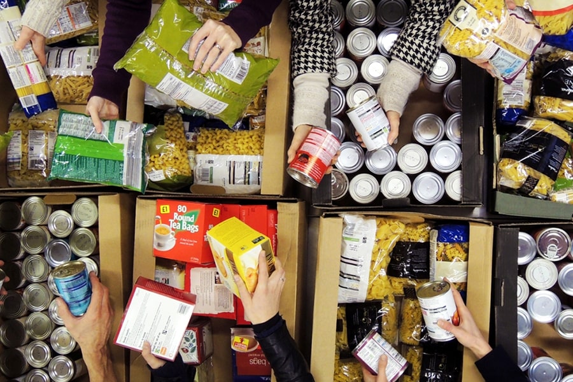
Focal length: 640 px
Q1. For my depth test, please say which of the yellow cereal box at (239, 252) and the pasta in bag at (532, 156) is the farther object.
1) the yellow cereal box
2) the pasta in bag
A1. 2

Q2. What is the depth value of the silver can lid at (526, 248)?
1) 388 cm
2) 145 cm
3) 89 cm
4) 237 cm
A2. 2

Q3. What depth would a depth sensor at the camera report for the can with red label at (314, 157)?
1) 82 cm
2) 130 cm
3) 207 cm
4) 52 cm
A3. 2

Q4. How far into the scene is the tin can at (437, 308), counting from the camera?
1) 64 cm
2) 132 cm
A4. 2

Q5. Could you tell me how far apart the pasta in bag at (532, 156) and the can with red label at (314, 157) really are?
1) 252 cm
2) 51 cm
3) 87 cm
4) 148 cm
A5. 2

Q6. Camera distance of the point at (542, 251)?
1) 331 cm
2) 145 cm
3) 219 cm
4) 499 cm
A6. 2

